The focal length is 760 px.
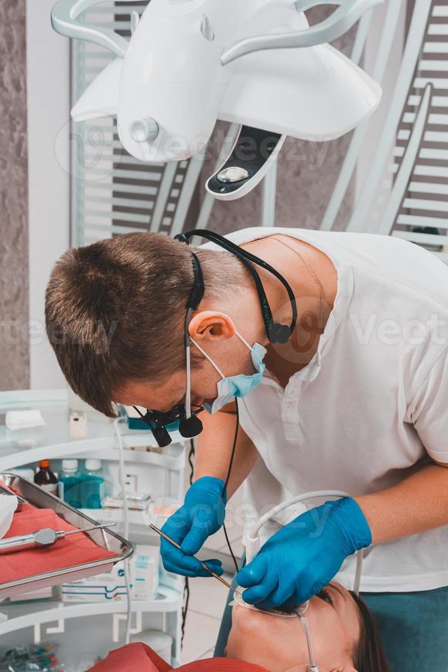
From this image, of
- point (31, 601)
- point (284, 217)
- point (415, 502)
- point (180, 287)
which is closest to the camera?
point (180, 287)

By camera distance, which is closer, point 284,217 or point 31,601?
point 31,601

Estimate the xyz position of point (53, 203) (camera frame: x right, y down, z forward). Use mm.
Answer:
(-700, -543, 3107)

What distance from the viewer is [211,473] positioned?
4.61 feet

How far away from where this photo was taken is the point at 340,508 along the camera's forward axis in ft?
3.84

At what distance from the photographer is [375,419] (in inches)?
46.7

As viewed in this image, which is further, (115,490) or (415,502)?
(115,490)

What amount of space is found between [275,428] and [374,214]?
1.28m

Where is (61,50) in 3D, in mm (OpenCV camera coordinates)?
(-643, -1129, 3011)

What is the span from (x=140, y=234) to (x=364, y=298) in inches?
13.9

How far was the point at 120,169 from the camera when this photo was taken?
10.0ft

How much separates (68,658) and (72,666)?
0.03 meters

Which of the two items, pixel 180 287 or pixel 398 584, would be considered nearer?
pixel 180 287

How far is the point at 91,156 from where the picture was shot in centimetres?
306

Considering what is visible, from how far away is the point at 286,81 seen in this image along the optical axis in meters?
1.00

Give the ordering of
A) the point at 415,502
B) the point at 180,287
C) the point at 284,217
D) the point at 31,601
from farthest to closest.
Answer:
the point at 284,217 > the point at 31,601 > the point at 415,502 > the point at 180,287

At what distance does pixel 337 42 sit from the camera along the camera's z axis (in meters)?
2.40

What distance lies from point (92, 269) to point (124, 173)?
2.13 metres

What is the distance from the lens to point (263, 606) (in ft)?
3.93

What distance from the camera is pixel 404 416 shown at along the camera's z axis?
3.85ft

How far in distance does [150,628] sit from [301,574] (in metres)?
1.14

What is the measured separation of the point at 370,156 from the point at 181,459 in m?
1.15

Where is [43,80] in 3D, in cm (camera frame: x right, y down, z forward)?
(-71, -101, 301)
